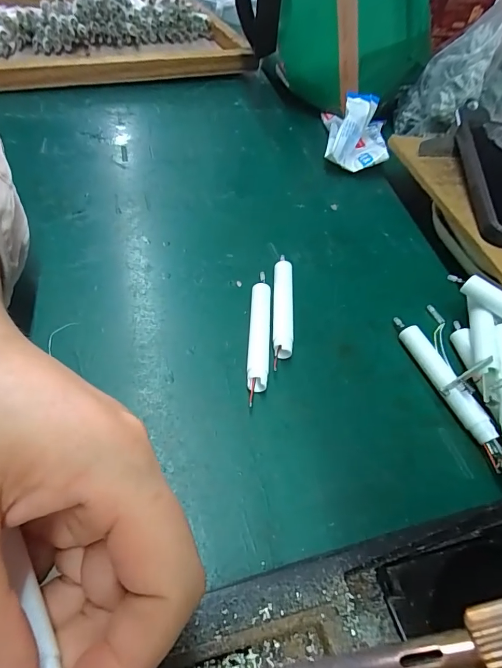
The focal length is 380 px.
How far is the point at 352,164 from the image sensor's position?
1.281 feet

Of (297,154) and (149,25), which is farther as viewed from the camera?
(149,25)

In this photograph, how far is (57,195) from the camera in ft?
1.021

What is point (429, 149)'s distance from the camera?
36.8 cm

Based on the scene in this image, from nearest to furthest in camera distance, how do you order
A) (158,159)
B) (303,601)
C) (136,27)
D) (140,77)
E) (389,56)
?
(303,601)
(158,159)
(389,56)
(140,77)
(136,27)

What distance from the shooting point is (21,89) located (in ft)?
1.370

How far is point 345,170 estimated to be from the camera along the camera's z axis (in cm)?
39.0

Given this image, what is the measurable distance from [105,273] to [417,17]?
0.399 m

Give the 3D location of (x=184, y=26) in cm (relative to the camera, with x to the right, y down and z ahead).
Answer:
(-10.1, -43.7, 56.1)

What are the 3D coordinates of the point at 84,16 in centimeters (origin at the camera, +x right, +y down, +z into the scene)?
(-23.0, -42.8, 51.6)

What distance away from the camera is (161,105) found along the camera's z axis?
0.453 m

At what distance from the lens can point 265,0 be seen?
419mm

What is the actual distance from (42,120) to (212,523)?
0.427 m

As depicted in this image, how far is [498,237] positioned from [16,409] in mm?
304

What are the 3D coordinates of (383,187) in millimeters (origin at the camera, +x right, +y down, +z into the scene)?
(121, -138, 386)

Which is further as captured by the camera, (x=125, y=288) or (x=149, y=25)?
(x=149, y=25)

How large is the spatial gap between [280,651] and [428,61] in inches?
20.25

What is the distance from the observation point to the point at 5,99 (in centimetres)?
40.5

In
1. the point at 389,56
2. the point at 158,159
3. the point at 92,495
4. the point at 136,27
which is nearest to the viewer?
the point at 92,495

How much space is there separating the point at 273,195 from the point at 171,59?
0.842ft

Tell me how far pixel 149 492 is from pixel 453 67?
0.482 metres

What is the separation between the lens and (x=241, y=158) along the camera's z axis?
393 mm

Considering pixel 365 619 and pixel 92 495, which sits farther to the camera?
pixel 365 619
